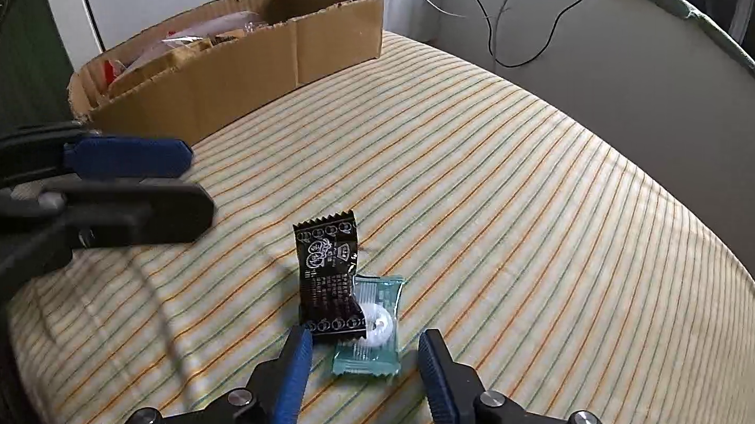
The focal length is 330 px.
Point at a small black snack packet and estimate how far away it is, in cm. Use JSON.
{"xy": [326, 242], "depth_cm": 12.9}
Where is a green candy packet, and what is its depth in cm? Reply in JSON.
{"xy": [373, 355], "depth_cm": 11.8}
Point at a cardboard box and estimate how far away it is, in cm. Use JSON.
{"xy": [323, 30], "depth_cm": 19.7}
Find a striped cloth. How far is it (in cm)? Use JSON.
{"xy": [560, 275], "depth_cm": 14.2}
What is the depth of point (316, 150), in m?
0.187
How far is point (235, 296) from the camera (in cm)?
13.3
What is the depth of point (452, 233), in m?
0.155
